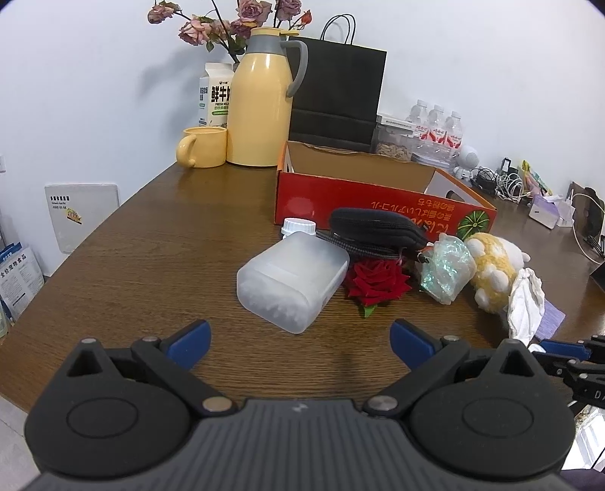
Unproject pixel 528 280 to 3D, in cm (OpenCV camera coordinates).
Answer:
(23.7, 2.9, 22.3)

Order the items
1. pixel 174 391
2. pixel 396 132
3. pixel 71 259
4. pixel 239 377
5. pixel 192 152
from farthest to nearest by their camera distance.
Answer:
pixel 396 132 > pixel 192 152 > pixel 71 259 > pixel 239 377 > pixel 174 391

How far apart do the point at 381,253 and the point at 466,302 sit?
0.124 meters

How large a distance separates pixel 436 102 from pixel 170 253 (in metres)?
0.863

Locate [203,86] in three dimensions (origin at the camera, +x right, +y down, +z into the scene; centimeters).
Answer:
(-23.3, -39.7, 56.2)

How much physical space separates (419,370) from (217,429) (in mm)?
59

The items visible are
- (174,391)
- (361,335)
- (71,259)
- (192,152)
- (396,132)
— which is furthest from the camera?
(396,132)

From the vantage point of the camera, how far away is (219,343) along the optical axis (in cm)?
19.5

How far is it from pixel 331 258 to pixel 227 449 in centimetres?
20.5

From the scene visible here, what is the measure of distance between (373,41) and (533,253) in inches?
27.53

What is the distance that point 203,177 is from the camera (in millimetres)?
498

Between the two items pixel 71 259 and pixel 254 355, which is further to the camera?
pixel 71 259

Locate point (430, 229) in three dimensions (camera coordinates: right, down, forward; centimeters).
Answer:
(18.1, -3.2, 36.4)

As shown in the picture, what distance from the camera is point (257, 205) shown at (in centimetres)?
41.0

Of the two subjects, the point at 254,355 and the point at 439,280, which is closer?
the point at 254,355

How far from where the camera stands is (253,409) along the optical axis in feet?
0.187

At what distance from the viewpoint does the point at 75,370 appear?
0.210 feet

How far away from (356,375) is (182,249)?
8.62 inches

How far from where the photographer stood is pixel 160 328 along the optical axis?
0.196 metres

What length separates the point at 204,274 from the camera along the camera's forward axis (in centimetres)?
26.1

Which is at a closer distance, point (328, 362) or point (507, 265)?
point (328, 362)

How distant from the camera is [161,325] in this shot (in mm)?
199

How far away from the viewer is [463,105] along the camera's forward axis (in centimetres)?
72.2
